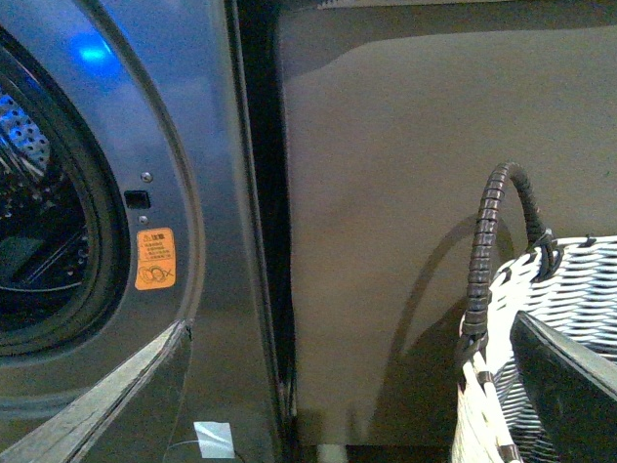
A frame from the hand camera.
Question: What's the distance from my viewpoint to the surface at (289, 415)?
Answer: ~45.4 centimeters

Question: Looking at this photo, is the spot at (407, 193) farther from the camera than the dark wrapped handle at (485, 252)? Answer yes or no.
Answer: Yes

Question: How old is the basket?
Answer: I can't tell the basket's age from the photo.

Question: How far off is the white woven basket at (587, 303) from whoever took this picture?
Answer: ~33.9 centimeters

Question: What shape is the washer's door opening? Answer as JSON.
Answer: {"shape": "round"}

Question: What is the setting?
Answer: It looks like a laundry area, with a front-loading machine next to a plain panel.

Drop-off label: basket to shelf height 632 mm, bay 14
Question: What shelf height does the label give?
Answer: 632 mm

